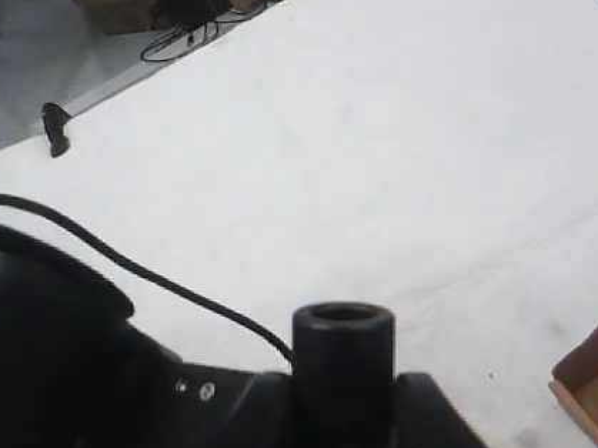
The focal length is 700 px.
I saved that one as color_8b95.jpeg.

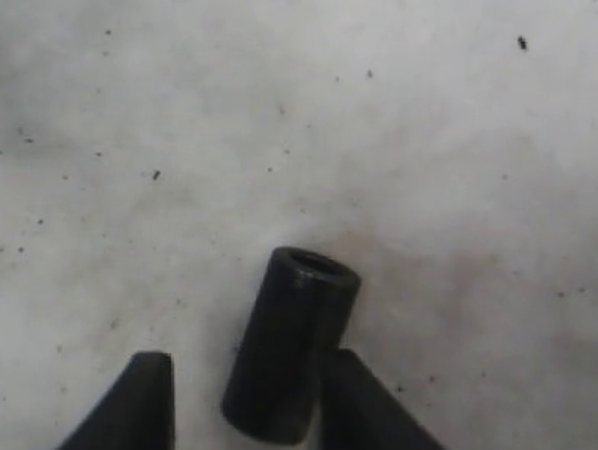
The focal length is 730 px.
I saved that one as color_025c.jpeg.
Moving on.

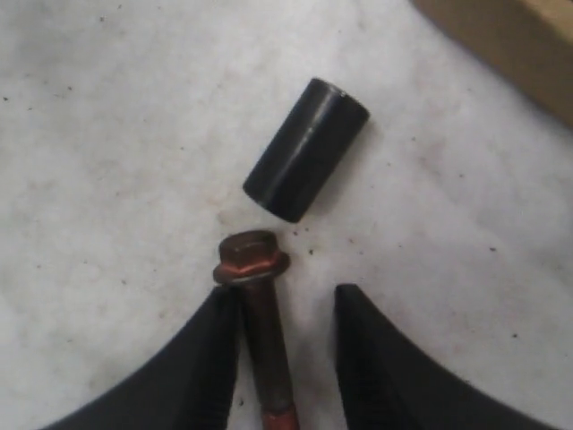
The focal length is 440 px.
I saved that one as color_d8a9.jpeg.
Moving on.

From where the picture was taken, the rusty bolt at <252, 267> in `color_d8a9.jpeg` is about 4.3 inches away.
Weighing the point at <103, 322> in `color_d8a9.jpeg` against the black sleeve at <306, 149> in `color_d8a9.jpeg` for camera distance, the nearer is the black sleeve at <306, 149> in `color_d8a9.jpeg`.
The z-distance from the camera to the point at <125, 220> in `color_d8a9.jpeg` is 5.0 inches.
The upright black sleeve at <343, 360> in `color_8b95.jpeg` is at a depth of 4.3 inches.
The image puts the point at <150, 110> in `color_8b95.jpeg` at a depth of 29.2 inches.
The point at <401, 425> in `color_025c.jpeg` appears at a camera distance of 3.7 inches.
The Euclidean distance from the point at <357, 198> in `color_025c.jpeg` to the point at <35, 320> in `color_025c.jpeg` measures 2.8 inches.
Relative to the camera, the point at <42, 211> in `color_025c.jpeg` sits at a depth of 5.8 inches.
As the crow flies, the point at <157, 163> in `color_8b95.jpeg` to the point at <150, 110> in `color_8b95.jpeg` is 3.1 inches.
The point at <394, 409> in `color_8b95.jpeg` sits 4.3 inches from the camera.
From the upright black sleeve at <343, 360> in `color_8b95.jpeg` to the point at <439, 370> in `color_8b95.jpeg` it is 14.9 inches.
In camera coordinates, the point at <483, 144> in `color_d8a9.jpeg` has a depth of 4.6 inches.
